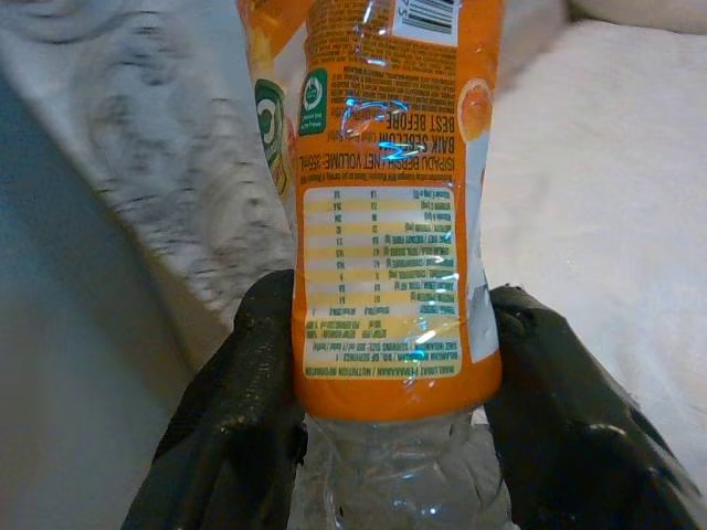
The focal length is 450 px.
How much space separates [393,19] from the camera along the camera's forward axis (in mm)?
69

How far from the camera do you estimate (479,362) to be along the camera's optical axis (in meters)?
0.070

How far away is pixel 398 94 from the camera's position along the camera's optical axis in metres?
0.069

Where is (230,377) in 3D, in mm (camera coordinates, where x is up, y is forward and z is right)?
(-16, 64, -18)

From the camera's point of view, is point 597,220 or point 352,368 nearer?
point 352,368

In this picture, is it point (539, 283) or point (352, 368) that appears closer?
point (352, 368)

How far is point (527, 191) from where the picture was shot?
1.650 feet

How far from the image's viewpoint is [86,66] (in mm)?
238

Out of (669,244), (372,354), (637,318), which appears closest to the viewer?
(372,354)

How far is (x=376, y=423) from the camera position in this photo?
0.217 feet

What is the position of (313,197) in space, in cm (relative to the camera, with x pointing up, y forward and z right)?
(1.1, 7.0, -0.7)

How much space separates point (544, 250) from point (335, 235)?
0.402 meters

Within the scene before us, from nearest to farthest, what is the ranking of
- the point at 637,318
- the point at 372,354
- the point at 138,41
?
the point at 372,354
the point at 138,41
the point at 637,318

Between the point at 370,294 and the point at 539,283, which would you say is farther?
the point at 539,283

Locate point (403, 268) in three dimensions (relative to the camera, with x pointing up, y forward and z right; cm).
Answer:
(0.0, 6.8, 0.7)

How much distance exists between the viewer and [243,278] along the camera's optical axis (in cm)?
31.1

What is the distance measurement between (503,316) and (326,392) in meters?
0.033

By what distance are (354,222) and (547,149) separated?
586 millimetres

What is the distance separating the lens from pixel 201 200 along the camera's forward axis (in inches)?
11.39

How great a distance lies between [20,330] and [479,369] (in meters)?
0.433

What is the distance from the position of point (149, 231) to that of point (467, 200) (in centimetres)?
24.8

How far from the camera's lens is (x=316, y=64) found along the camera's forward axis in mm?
70

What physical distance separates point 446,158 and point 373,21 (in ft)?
0.077
